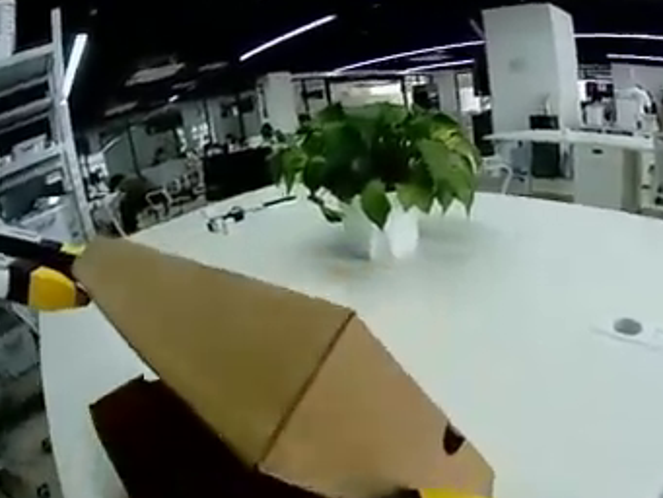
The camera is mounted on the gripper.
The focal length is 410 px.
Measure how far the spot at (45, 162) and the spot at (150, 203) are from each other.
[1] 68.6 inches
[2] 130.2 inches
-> 2
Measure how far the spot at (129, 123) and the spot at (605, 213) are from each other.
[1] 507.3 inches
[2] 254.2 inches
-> 2
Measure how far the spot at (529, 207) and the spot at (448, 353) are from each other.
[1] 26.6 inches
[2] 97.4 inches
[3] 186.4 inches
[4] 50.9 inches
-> 1
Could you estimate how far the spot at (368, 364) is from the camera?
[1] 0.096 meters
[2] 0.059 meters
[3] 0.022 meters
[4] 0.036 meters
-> 1
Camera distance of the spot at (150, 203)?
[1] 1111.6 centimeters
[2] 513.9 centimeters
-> 2
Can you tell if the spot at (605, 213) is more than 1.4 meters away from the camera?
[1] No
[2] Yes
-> 1
